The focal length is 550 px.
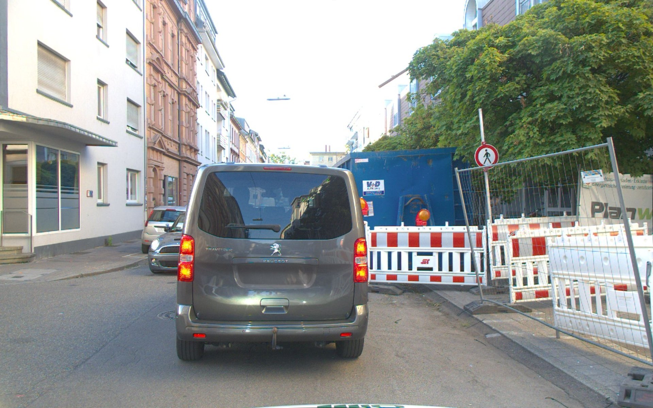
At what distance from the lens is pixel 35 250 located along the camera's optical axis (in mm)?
14559

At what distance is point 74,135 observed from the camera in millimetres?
15727

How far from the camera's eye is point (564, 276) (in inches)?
239

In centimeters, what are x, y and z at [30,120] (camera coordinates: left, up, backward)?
(719, 182, -1310)

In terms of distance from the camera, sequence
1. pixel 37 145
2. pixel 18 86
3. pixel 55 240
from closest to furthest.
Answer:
pixel 18 86
pixel 37 145
pixel 55 240

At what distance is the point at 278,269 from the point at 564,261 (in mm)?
3260

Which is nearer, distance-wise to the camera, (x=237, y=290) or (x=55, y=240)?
(x=237, y=290)

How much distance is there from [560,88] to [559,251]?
3.59 m

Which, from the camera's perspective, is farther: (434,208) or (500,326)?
(434,208)

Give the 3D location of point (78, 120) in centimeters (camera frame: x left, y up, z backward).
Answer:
(809, 245, -1756)

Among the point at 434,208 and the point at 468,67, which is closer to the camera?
the point at 468,67

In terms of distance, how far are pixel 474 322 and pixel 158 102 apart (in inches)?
926

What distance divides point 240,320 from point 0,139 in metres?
12.6

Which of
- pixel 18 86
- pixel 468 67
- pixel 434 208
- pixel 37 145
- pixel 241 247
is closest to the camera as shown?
pixel 241 247

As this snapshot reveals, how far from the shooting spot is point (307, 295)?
4975mm

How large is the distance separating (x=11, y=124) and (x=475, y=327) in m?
11.9

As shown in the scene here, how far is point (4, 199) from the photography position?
1449cm

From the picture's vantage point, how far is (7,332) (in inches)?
261

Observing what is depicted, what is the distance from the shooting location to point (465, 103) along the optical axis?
33.6 feet

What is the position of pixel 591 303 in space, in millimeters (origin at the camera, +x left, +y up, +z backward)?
(-2708, -1021, -5735)

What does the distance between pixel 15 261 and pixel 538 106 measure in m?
12.7

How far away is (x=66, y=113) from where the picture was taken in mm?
16682

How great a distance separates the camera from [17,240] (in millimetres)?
14490
